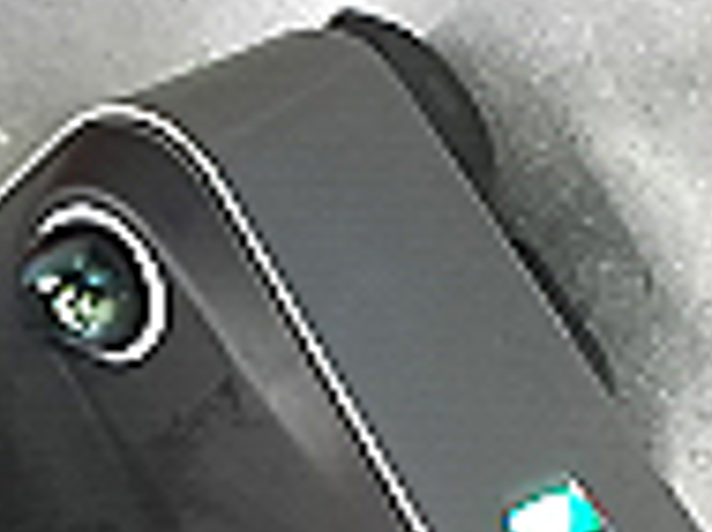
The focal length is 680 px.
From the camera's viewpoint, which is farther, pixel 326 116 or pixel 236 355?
pixel 326 116

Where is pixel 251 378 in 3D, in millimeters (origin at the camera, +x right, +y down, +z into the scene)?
(-31, 34, 212)

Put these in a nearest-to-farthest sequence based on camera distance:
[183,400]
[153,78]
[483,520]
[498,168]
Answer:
1. [483,520]
2. [183,400]
3. [498,168]
4. [153,78]

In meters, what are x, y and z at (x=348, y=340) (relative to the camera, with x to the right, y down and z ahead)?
(-0.002, 0.023, 0.208)

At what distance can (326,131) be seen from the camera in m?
0.248

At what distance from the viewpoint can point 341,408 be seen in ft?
0.665

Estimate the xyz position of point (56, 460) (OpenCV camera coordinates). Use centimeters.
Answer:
(-11.2, 7.4, 27.5)

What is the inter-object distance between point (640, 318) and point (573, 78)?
161mm

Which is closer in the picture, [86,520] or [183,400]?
[183,400]

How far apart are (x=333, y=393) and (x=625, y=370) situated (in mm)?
303

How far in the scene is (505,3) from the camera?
412 mm

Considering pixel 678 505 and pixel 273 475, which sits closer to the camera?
pixel 273 475

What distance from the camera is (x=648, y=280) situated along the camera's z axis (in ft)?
1.365

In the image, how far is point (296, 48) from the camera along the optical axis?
27.2cm

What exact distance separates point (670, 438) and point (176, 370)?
352mm

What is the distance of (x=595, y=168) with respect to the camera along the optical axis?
1.356 ft

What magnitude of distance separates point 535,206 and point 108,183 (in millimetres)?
293

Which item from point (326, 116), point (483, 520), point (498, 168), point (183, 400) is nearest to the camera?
point (483, 520)

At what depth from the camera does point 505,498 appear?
8.53 inches

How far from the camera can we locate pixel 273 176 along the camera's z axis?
0.222m

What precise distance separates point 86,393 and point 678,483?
382 mm

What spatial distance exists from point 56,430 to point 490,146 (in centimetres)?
28.2

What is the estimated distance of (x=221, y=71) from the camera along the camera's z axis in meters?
0.249
